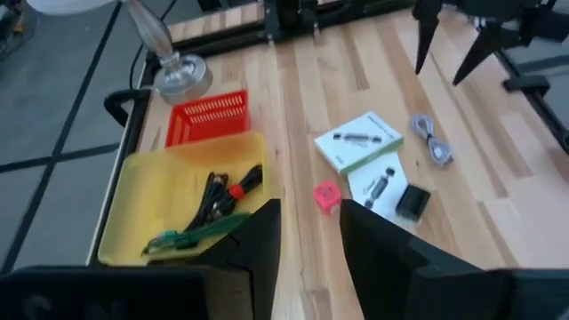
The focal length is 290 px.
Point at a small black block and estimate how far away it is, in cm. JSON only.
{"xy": [412, 201], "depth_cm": 37.3}
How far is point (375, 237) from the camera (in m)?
0.074
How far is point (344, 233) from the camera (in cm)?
9.9
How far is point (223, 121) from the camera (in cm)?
58.3
